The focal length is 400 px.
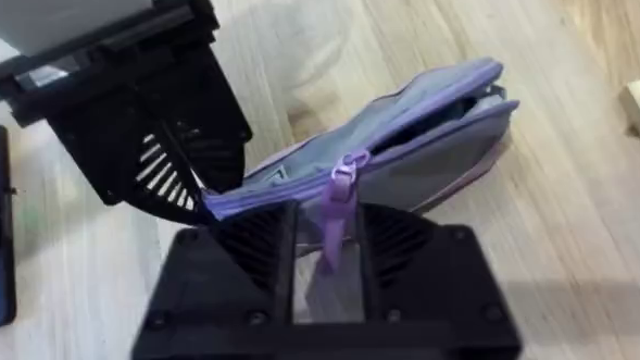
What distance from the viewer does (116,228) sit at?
0.35 meters

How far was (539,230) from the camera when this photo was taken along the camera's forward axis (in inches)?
10.57

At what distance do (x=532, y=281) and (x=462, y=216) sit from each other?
6.0 cm

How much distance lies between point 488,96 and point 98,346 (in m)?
0.35

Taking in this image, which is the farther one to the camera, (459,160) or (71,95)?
(459,160)

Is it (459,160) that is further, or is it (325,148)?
(325,148)

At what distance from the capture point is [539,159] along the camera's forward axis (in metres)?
0.28

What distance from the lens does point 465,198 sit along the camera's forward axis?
0.28 m

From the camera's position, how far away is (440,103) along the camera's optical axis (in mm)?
201

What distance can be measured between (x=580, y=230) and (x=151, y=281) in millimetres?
324

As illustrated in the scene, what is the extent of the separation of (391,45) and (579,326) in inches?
9.51

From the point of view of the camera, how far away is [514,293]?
264 mm

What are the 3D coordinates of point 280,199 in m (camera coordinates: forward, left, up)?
(0.222, 0.022, -0.011)

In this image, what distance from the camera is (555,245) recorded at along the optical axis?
264 mm

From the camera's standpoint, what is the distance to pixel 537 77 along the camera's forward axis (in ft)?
0.96

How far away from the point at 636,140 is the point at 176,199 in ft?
0.99

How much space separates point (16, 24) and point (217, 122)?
0.296 feet

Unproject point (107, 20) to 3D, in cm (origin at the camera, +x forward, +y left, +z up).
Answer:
(16.8, 9.0, 6.8)

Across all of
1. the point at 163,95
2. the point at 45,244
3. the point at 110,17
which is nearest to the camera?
the point at 110,17

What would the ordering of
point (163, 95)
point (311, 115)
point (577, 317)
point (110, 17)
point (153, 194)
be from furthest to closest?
1. point (311, 115)
2. point (577, 317)
3. point (153, 194)
4. point (163, 95)
5. point (110, 17)

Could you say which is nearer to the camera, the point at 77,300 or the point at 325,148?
the point at 325,148

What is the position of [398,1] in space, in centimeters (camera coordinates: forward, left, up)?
(33.5, -6.6, 15.1)

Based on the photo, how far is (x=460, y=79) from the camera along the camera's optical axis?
20.4 centimetres
